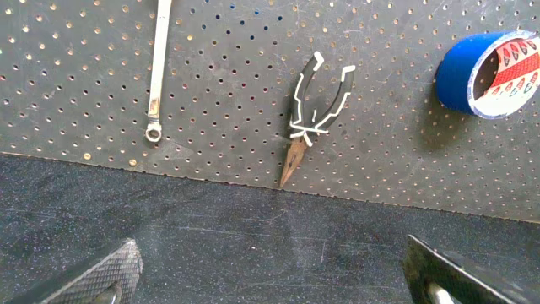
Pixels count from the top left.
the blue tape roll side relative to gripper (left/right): right
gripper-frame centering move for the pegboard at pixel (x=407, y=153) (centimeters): right by 18.0, then down by 9.4
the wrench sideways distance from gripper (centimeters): left by 15.0
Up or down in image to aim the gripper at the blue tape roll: up
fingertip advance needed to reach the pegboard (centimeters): 27.6
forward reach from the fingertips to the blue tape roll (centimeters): 26.5
